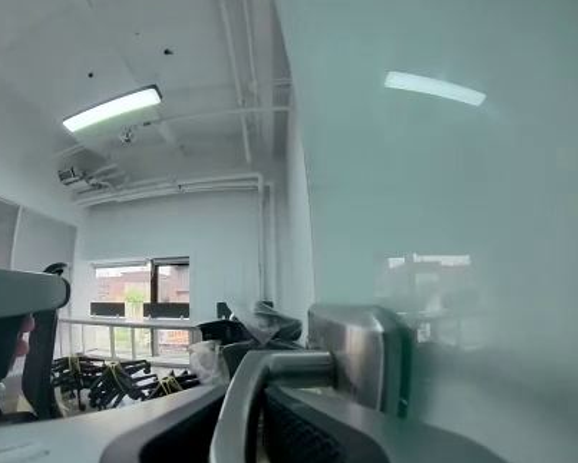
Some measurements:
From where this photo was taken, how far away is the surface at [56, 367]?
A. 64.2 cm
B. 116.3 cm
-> B. 116.3 cm
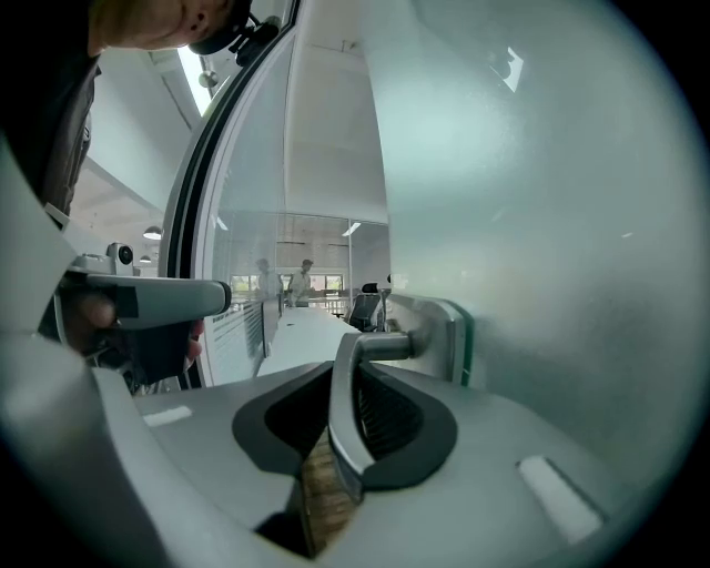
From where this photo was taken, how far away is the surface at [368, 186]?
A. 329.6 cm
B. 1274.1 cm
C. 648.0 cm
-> A. 329.6 cm
